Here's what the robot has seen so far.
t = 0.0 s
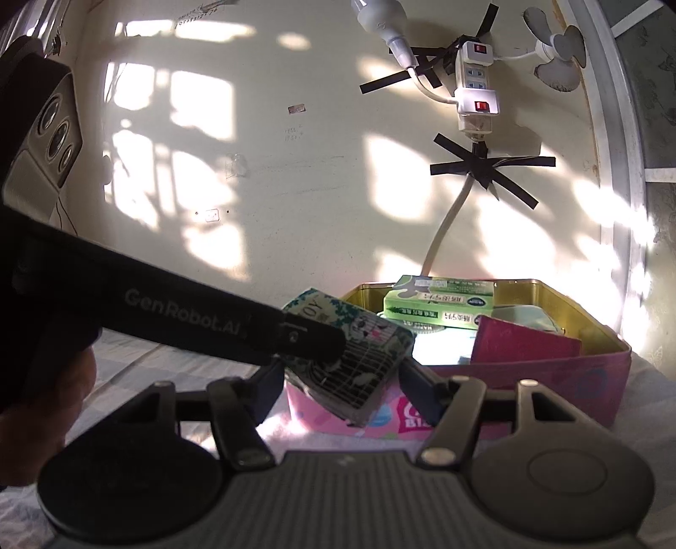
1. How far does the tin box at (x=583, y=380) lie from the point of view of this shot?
18.5 centimetres
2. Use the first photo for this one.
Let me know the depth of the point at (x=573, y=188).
44.8 centimetres
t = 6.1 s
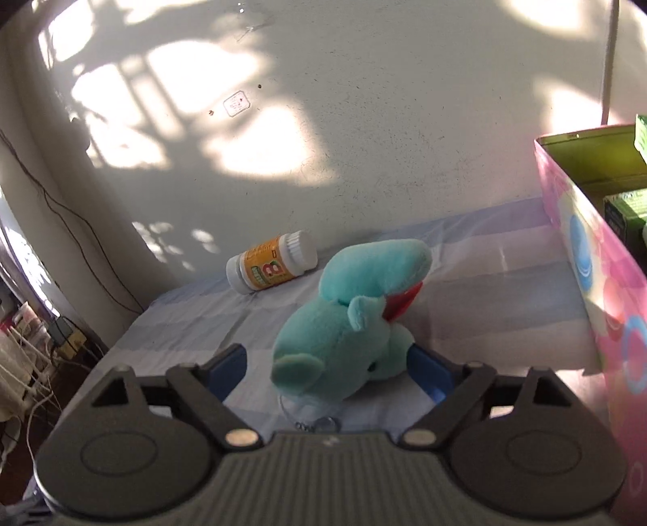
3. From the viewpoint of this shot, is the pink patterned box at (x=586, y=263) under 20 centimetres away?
yes
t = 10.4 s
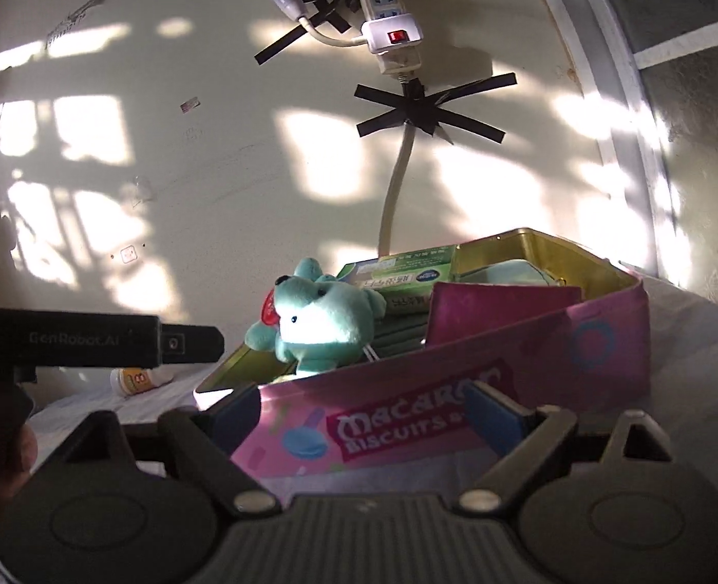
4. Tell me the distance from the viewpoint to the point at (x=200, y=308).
58.4 centimetres
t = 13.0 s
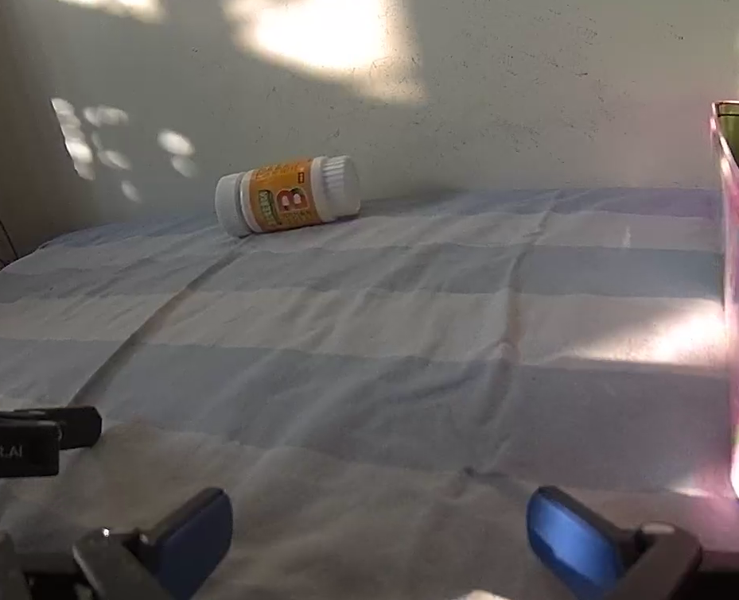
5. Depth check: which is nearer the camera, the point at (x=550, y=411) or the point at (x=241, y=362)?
the point at (x=550, y=411)
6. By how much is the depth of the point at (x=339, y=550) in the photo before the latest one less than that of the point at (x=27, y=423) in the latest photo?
14.3 centimetres
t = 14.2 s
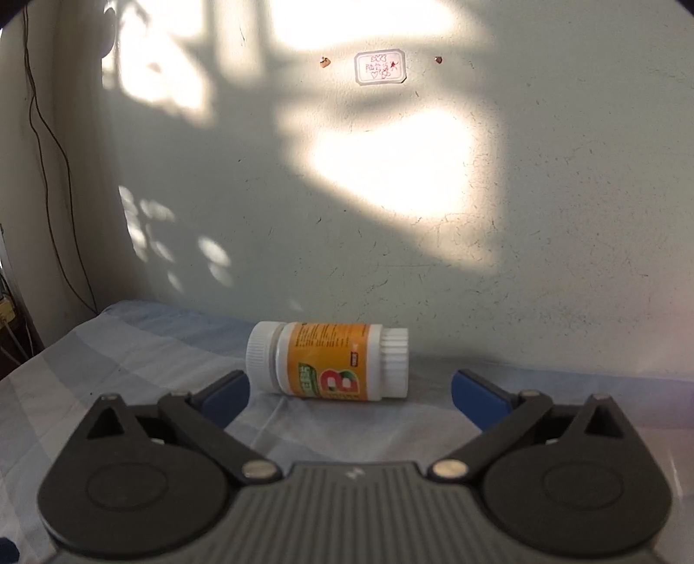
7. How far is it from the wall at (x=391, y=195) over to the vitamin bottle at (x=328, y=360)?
11.9 centimetres
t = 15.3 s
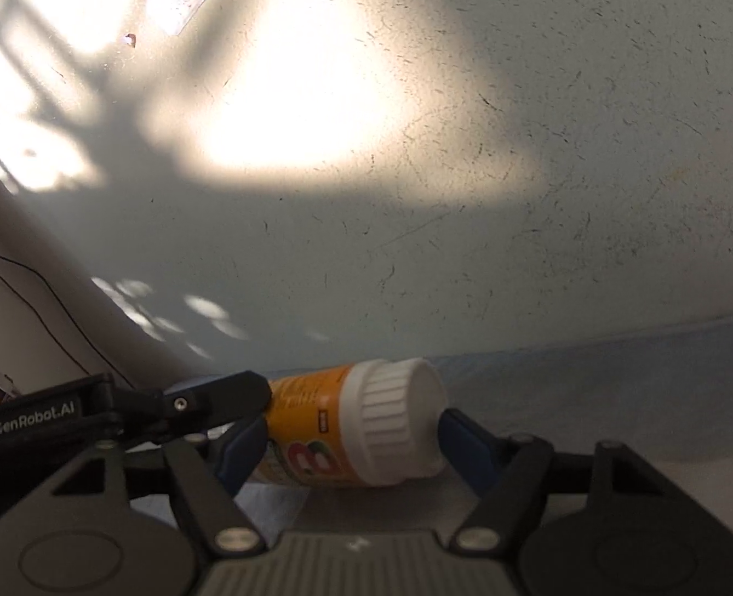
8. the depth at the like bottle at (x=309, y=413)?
12.5 centimetres
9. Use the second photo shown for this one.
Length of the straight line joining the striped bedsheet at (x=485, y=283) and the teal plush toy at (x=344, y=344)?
13.3 centimetres
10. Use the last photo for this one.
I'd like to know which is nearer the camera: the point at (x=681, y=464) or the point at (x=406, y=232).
the point at (x=681, y=464)
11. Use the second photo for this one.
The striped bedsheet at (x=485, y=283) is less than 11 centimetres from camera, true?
no
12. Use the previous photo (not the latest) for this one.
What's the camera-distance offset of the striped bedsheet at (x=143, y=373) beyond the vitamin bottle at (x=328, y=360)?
4.9 centimetres
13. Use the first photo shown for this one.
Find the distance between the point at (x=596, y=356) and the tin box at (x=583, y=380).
2.1 centimetres
